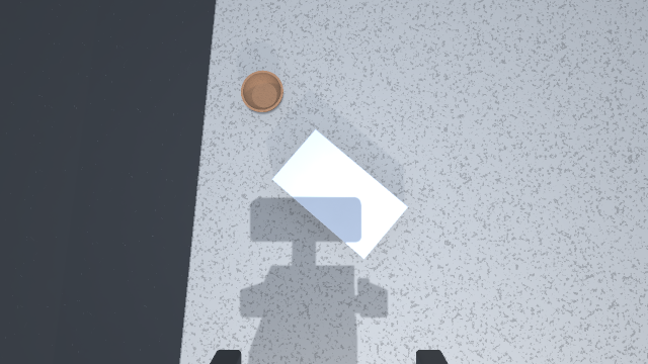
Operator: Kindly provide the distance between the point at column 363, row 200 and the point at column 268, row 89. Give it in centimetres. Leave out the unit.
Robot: 18
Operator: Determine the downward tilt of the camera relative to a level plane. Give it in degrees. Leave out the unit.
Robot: 84
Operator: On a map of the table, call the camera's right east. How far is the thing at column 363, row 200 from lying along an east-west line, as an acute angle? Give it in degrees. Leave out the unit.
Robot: 41
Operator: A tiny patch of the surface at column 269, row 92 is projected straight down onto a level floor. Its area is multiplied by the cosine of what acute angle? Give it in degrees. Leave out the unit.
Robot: 1
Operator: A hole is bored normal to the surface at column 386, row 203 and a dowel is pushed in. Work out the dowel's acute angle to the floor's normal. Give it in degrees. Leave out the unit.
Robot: 0
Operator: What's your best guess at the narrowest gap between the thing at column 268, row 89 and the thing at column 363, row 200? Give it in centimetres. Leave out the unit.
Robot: 5
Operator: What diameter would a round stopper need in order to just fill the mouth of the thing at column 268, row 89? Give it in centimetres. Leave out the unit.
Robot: 5
